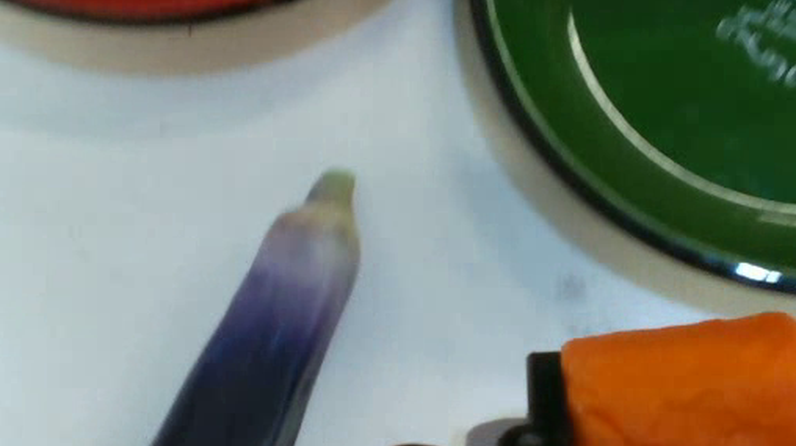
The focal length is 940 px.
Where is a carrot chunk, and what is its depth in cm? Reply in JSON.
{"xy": [702, 434], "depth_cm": 15.0}
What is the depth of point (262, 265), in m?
0.285
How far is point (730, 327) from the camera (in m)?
0.165
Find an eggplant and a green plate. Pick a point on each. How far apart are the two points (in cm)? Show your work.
Eggplant: pixel (249, 396), depth ≈ 26.5 cm
Green plate: pixel (655, 68), depth ≈ 31.8 cm
Gap in the image plane ≈ 15.9 cm
Depth gap = 31.8 − 26.5 = 5.3 cm
Distance = √(gap in the image plane² + depth gap²) = √(15.9² + 5.3²) = 16.8 cm
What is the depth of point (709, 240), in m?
0.281
